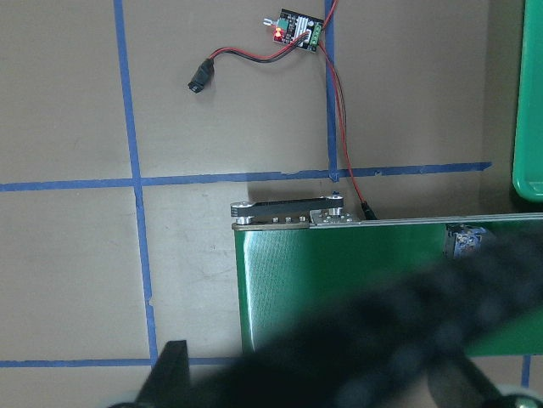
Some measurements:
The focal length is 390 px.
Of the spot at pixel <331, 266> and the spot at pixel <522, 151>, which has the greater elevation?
The spot at pixel <331, 266> is higher.

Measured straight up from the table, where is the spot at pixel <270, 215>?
Its height is 6.0 centimetres.

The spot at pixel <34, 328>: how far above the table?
Its height is 0.0 centimetres.

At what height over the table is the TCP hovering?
The tips are 32.6 centimetres up.

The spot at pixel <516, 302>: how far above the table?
It's 29.2 centimetres up.

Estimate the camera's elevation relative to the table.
The camera is at 47.5 centimetres.

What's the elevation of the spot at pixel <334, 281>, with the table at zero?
It's 7.4 centimetres up.

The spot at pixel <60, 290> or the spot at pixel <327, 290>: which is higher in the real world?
It's the spot at pixel <327, 290>.

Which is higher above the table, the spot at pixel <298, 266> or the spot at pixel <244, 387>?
The spot at pixel <244, 387> is higher.

